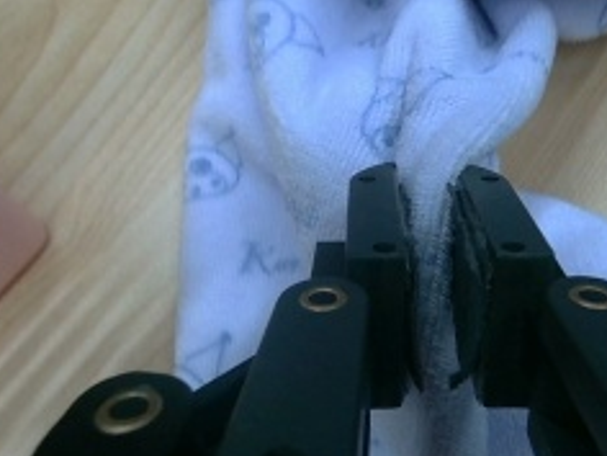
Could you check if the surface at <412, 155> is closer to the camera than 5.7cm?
no
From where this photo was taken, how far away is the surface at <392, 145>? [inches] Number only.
5.1
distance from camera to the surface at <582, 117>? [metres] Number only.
0.154
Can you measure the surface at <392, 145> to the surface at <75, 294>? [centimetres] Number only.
9.4
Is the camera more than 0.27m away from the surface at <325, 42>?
no
